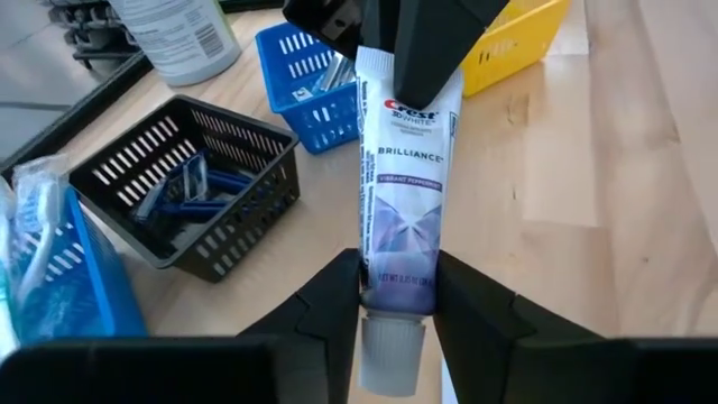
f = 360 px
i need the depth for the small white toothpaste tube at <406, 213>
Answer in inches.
About 3.8 in.
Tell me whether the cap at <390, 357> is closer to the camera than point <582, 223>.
Yes.
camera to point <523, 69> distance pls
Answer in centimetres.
About 31.7 cm.
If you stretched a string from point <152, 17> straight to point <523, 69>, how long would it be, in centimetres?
About 37.5 cm.
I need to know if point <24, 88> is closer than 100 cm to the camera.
No.
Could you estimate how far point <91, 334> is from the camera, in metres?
About 0.225 m.
